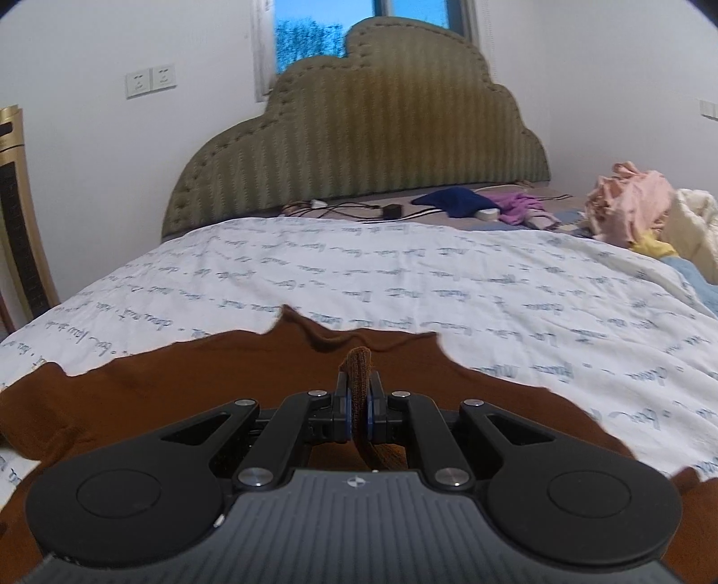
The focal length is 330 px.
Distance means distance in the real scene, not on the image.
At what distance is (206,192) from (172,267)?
1.854 ft

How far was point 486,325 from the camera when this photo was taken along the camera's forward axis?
33.5cm

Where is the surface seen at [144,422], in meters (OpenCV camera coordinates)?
(-0.170, 0.099, 0.218)

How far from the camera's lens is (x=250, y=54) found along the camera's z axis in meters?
0.868

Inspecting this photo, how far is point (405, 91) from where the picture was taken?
1.127 meters

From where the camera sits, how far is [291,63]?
91.7cm

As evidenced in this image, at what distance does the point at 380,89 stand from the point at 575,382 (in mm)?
1208

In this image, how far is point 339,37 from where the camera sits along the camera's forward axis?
0.992 m

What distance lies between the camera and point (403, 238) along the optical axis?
1.789 feet

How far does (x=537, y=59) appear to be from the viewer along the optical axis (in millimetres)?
1418

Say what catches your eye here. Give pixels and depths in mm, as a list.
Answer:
- headboard (359, 148): 1138 mm
- bed (449, 278): 432 mm

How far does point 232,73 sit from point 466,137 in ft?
3.439

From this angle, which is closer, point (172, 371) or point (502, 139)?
point (172, 371)

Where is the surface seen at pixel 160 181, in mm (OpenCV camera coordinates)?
(-618, -377, 887)

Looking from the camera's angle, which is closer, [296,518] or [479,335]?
[296,518]

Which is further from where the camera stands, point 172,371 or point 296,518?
point 172,371

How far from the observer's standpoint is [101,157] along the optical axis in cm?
74.9

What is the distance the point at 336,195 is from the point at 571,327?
999 millimetres
